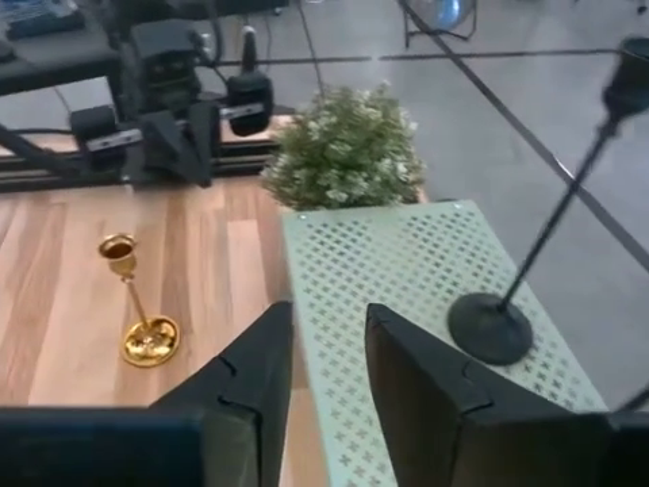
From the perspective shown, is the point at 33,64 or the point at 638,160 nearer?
the point at 33,64

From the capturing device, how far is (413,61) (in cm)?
302.0

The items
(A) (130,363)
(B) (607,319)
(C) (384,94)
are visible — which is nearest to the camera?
(A) (130,363)

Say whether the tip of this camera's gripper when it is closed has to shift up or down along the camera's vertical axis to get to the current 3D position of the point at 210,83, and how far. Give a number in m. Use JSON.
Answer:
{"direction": "up", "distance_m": 0.174}

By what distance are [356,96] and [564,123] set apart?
254.9 cm

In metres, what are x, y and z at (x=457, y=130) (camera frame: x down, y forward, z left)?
(-0.615, 2.466, -0.719)

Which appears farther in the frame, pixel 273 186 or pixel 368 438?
pixel 273 186

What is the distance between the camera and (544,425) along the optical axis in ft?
0.15

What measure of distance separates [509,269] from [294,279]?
0.20 metres

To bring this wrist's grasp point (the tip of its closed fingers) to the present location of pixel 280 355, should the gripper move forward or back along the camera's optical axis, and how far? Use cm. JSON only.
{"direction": "back", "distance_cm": 3.2}

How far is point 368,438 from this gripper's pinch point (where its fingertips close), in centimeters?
23.0

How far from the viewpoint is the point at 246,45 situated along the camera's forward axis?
1419 millimetres

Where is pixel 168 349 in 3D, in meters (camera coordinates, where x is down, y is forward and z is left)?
(0.118, 0.476, 0.175)

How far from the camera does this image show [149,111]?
1.253 ft

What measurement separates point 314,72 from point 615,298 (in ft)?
6.68

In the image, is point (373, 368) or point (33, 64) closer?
point (373, 368)

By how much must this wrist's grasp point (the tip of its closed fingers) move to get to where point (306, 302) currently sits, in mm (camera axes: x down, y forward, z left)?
(32, 272, 18)

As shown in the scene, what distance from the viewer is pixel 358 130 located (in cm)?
46.7

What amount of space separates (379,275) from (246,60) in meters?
1.25

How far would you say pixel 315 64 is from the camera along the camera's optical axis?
2.87m

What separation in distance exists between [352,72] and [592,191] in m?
1.53

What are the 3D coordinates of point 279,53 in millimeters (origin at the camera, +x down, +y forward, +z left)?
(-1270, 2926, 308)

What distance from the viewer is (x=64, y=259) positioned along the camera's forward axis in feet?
1.83

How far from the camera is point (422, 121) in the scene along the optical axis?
98.70 inches

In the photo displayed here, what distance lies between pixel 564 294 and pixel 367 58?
2011 mm

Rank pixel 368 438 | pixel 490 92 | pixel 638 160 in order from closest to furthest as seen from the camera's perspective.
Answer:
pixel 368 438
pixel 638 160
pixel 490 92

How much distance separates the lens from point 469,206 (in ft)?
1.62
